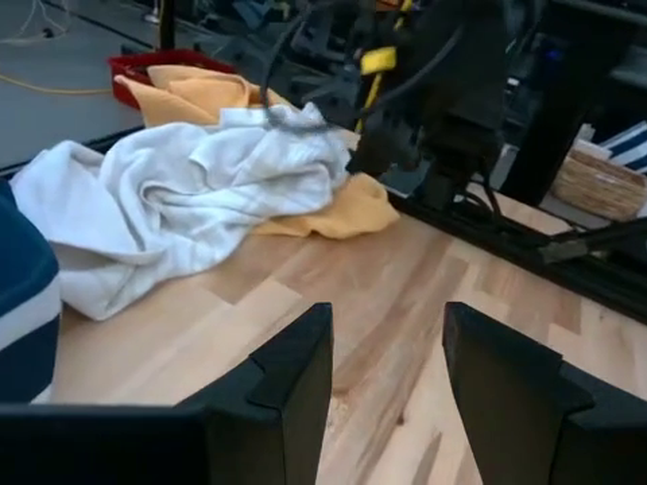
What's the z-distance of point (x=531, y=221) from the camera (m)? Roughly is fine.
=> 0.60 m
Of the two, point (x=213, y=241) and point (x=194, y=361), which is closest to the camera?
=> point (x=194, y=361)
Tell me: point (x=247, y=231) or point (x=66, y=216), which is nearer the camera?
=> point (x=66, y=216)
